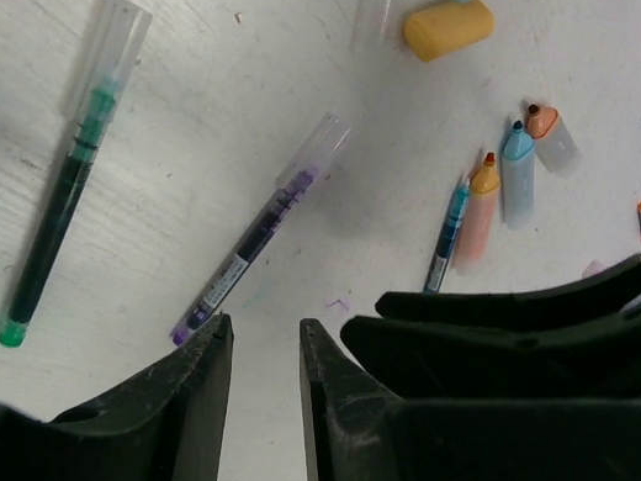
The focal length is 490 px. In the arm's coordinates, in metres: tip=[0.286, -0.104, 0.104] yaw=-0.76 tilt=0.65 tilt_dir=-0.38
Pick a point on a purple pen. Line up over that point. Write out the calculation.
Purple pen: pixel (317, 154)
Where the gripper would land: (150, 207)
Offset right in the image ≈ 0.088 m
Offset up in the image ≈ 0.002 m
Image right, in the arm's axes = (cos(yaw), sin(yaw)) = (cos(-0.76), sin(-0.76)) = (0.725, -0.689)
Image up, in the arm's axes = (-sin(yaw), cos(yaw)) = (0.689, 0.725)
Move = offset right × image right + offset up × image up = 0.088 × (0.725, -0.689) + 0.002 × (0.689, 0.725) = (0.065, -0.059) m
Goal = tip + move = (0.286, -0.104) + (0.065, -0.059) = (0.351, -0.163) m
Length of the move = √(0.065² + (-0.059)²) = 0.088 m
Lined up to begin with (within 0.02 m)? 0.088 ≥ 0.02, so no
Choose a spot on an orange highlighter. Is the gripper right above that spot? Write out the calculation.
Orange highlighter: pixel (483, 191)
Where the gripper would land: (150, 207)
Offset right in the image ≈ 0.219 m
Offset up in the image ≈ -0.052 m, after correcting for the viewing angle (in raw pixels, the point is above the landing spot)
Image right, in the arm's axes = (cos(yaw), sin(yaw)) = (cos(-0.76), sin(-0.76)) = (0.725, -0.689)
Image up, in the arm's axes = (-sin(yaw), cos(yaw)) = (0.689, 0.725)
Move = offset right × image right + offset up × image up = 0.219 × (0.725, -0.689) + (-0.052) × (0.689, 0.725) = (0.123, -0.189) m
Goal = tip + move = (0.286, -0.104) + (0.123, -0.189) = (0.409, -0.293) m
Length of the move = √(0.123² + (-0.189)²) = 0.225 m
Lined up (within 0.02 m)? 0.225 ≥ 0.02, so no
